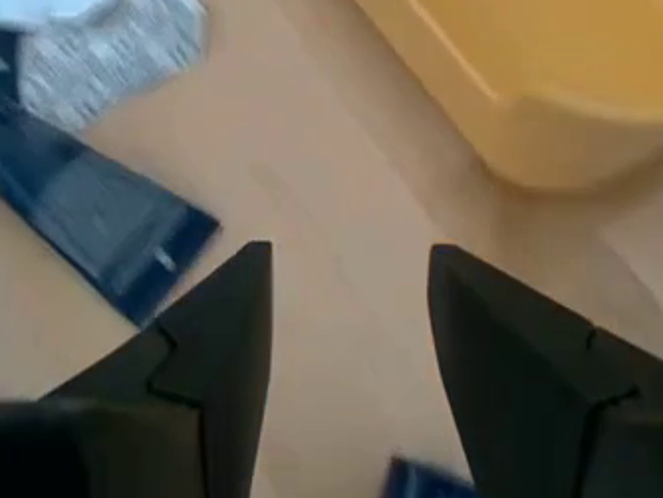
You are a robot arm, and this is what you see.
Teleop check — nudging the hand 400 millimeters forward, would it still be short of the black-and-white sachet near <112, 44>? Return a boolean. False
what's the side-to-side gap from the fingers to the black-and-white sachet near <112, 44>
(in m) 0.089 meters to the left.
